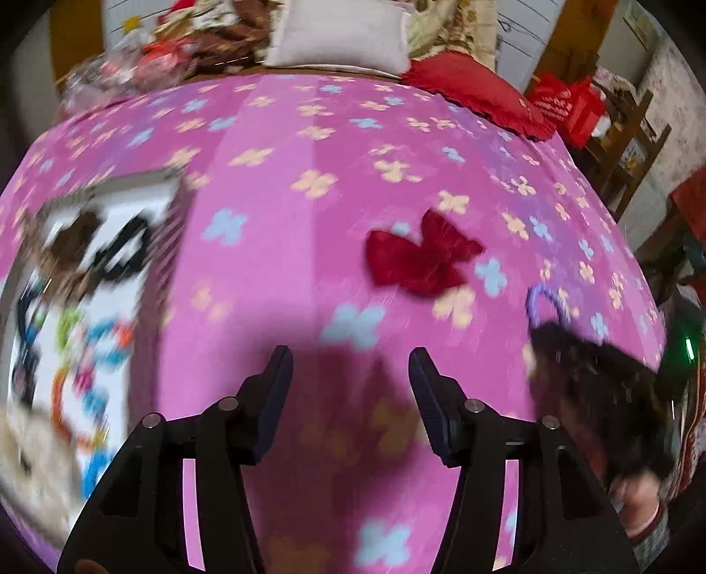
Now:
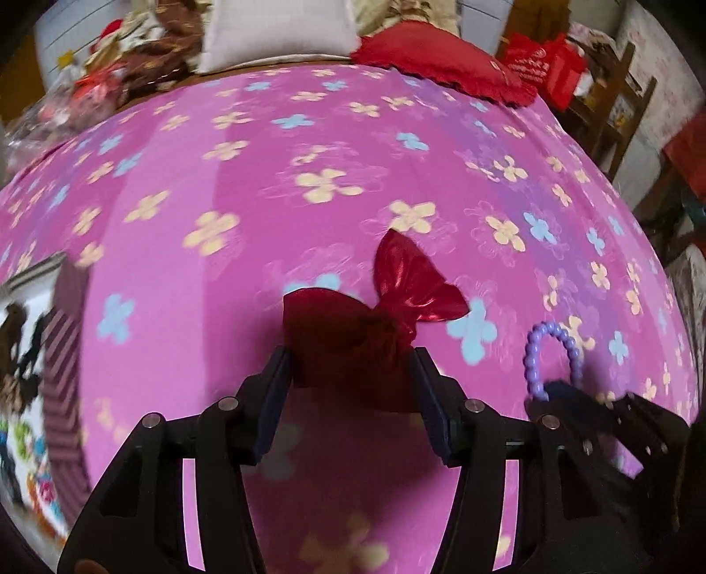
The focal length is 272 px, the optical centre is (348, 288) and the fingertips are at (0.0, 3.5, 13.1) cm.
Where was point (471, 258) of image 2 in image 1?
[490, 235]
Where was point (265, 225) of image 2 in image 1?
[356, 187]
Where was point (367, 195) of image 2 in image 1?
[424, 183]
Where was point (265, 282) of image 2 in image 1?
[358, 221]
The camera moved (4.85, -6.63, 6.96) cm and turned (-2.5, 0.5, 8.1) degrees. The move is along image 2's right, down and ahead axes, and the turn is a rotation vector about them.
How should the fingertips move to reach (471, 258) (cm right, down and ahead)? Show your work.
In image 1: (490, 235)
Lens distortion: too large to triangulate
Depth by eye ≈ 18.5 cm
Right of the camera ≈ 9.0 cm
Down from the camera ≈ -2.2 cm
Offset = (right, down, depth) - fingertips = (9.0, -2.2, 18.5) - (0.0, 3.5, 13.1) = (9.0, -5.7, 5.4) cm
Between the fingers? no
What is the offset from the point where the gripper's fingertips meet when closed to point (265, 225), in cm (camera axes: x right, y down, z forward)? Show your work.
In image 1: (356, 187)
Lens distortion: small
With the camera's turn undone = (356, 187) rotated by (2.5, -0.5, -8.1) degrees = (338, 173)
Shift in x = 338 - 265 = 73 px
Pixels from centre = 338 - 348 = -10 px
Depth = (focal length * move right - pixels from centre * move ahead) / shift = (272 * 4.85 - (-10) * 6.96) / 73 = (1319.2 - (-69.6)) / 73 = 1388.8 / 73 = 19.0 cm
Right of the camera ≈ -6.1 cm
Down from the camera ≈ -4.7 cm
Offset = (right, down, depth) - fingertips = (-6.1, -4.7, 19.0) - (0.0, 3.5, 13.1) = (-6.1, -8.2, 5.9) cm
Between the fingers? no
